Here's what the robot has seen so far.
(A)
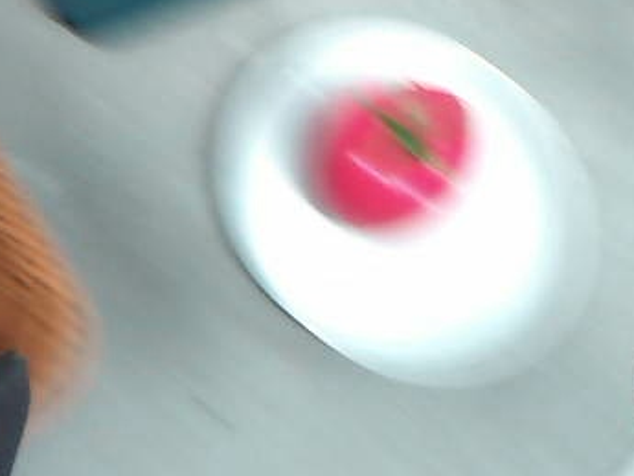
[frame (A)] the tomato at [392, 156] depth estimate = 14.9 in
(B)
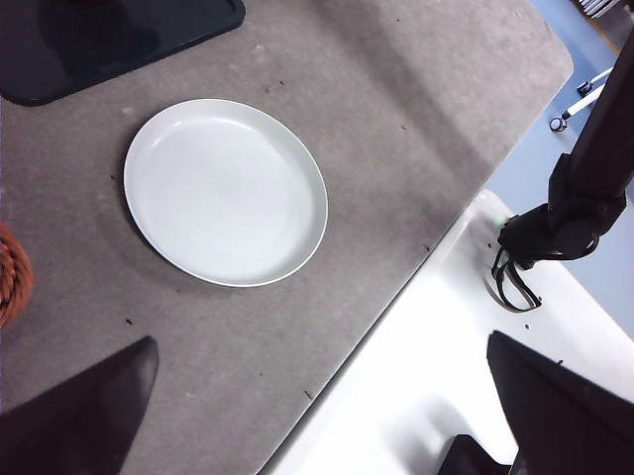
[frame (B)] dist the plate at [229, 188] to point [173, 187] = 2.0 in
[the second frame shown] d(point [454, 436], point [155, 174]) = 14.7 in
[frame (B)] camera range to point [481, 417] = 18.4 in
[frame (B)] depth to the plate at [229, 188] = 16.7 in
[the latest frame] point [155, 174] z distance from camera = 15.5 in
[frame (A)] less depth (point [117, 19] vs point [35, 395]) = point [35, 395]
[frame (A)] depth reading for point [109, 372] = 14.4 in
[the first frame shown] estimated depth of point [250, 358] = 15.2 in
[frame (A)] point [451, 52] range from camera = 17.9 in
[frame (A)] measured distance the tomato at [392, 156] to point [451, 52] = 4.2 in
